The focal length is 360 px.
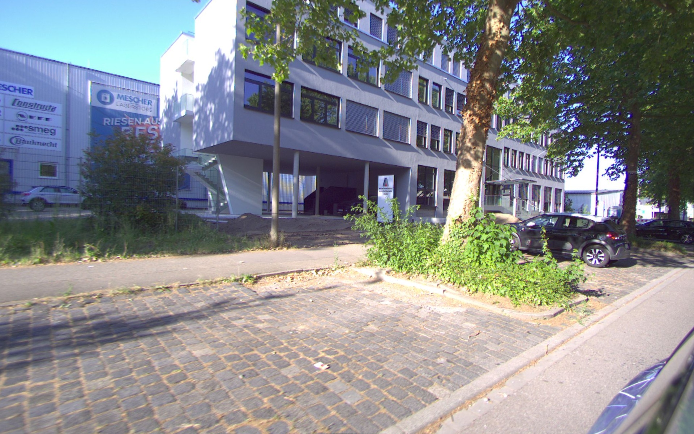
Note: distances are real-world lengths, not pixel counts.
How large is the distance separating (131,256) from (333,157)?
56.3ft

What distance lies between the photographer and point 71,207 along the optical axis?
9.39 metres

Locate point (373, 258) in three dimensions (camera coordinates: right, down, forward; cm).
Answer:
(68, 98, 793)

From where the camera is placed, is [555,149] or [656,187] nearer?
[555,149]

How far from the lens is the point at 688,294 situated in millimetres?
6896

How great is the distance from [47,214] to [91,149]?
6.86ft

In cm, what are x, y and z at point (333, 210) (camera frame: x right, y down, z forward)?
(-75, -21, 3162)

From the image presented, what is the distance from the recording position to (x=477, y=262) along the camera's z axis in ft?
21.3

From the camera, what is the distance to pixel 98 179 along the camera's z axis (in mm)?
11219

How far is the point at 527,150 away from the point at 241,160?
3163cm

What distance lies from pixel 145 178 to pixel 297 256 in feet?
19.7

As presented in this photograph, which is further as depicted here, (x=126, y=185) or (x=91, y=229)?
(x=126, y=185)

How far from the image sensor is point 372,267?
7.39 m

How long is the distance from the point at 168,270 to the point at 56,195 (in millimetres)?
5292

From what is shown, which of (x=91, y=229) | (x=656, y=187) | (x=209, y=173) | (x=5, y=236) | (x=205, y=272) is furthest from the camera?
(x=656, y=187)

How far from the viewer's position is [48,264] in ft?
21.2

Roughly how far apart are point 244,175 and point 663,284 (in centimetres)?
2159

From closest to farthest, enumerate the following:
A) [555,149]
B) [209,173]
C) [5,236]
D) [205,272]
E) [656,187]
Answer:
[205,272], [5,236], [555,149], [209,173], [656,187]

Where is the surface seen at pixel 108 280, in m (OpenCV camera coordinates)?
(-3.68, 1.02, 5.64)

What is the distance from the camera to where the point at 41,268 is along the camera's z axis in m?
6.10

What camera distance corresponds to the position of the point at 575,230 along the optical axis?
10872 mm

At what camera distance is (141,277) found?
19.3ft

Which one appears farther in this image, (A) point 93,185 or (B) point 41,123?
(B) point 41,123
